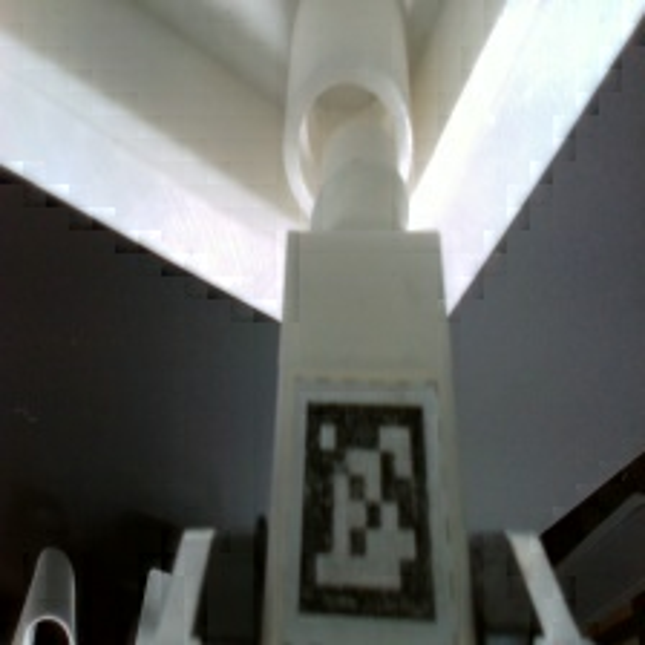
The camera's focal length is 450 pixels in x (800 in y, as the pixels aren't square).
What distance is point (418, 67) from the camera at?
Its depth is about 12.8 centimetres.
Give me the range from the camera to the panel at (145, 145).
Close to 11.5 centimetres.
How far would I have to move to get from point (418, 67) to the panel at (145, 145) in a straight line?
7.4 centimetres or so.
